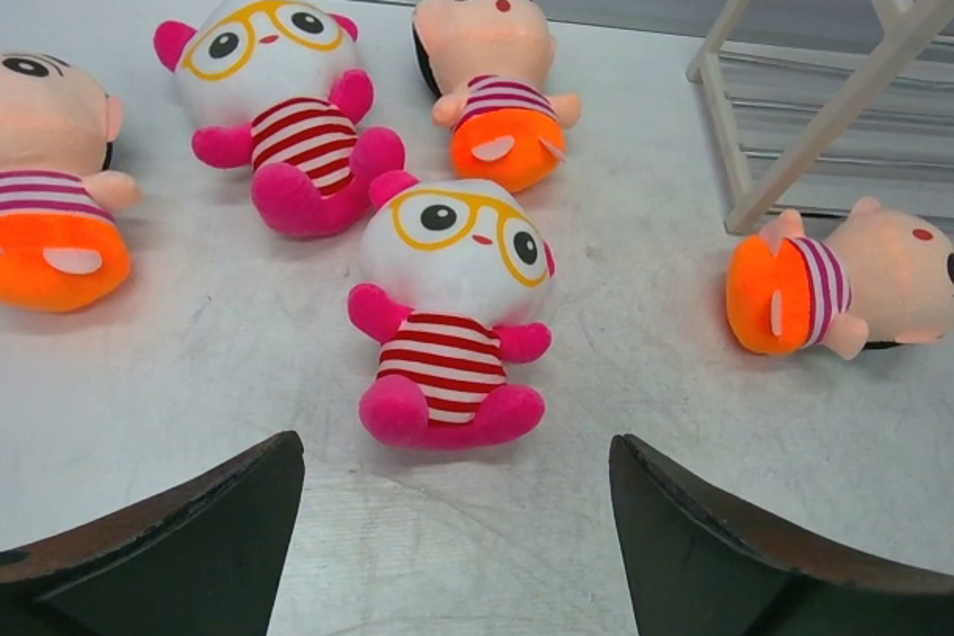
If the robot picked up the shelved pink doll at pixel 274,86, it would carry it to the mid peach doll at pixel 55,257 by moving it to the left in the frame.
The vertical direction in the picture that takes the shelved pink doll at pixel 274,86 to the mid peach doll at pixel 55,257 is down.
